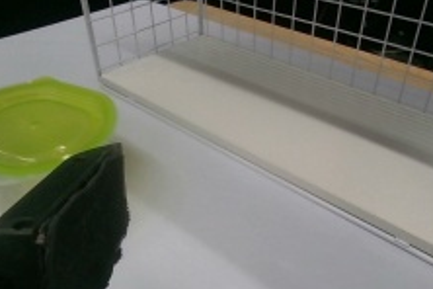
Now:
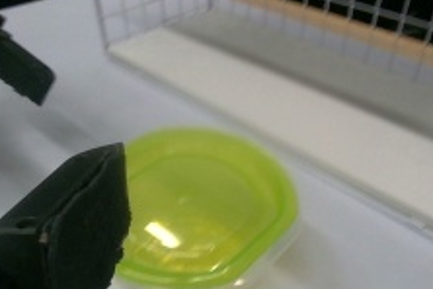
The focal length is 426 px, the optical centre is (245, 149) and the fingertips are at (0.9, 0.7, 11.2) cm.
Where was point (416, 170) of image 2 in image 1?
[401, 190]
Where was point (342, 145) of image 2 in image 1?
[329, 166]
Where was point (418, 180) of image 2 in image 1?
[403, 199]
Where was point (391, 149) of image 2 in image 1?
[377, 169]
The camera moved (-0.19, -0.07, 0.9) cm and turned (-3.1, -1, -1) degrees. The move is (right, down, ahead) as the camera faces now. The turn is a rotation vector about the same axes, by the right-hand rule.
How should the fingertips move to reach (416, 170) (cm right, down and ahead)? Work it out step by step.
In image 1: (401, 190)
Lens distortion: small
Corrected for the turn = (401, 190) rotated by (3.1, 1, 1) degrees = (408, 170)
Shift in x = 408 - 416 = -8 px, too small to triangulate
Depth by eye ≈ 29.5 cm
Right of the camera = (x - centre x) · depth / focal length = (416 - 245) · 29.5 / 426 = 11.8 cm
Down from the camera = (y - centre y) · depth / focal length = (170 - 149) · 29.5 / 426 = 1.5 cm
Offset = (right, down, depth) - fingertips = (11.8, 1.5, 29.5) - (0.9, 0.7, 11.2) = (10.9, 0.8, 18.3) cm
If I closed now, would that point be between the fingertips? no
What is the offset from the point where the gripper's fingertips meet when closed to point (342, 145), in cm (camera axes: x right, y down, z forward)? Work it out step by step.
In image 1: (329, 166)
Lens distortion: small
Corrected for the turn = (329, 166) rotated by (3.1, 1, 1) degrees = (337, 144)
Shift in x = 337 - 342 = -5 px, too small to triangulate
Depth by eye ≈ 31.6 cm
Right of the camera = (x - centre x) · depth / focal length = (342 - 245) · 31.6 / 426 = 7.2 cm
Down from the camera = (y - centre y) · depth / focal length = (145 - 149) · 31.6 / 426 = -0.3 cm
Offset = (right, down, depth) - fingertips = (7.2, -0.3, 31.6) - (0.9, 0.7, 11.2) = (6.3, -1.0, 20.4) cm
If I closed now, would that point be between the fingertips? no
